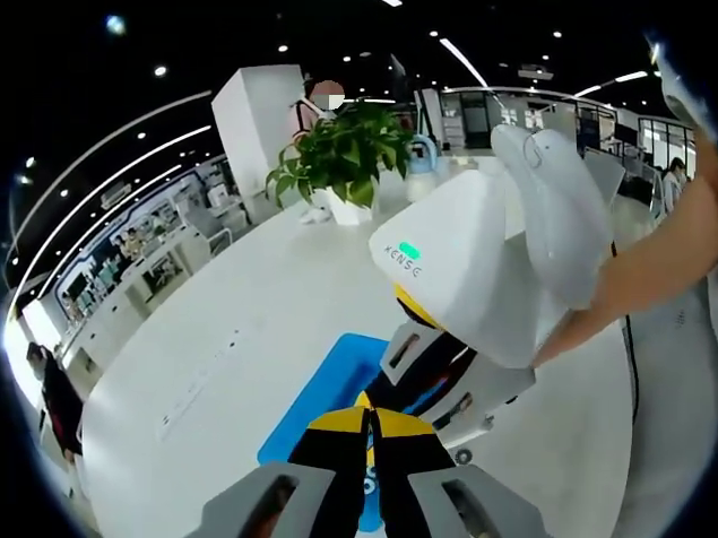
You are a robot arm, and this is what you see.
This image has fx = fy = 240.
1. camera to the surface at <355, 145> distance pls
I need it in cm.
Around 47.4 cm.
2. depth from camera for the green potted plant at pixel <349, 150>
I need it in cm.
48.0 cm.
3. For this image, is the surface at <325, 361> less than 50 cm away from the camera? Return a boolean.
true
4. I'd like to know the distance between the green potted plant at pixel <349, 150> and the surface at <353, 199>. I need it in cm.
Looks like 12.7 cm.
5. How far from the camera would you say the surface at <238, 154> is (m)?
Roughly 2.659 m.
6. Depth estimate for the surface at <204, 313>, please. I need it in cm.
Roughly 50.8 cm.
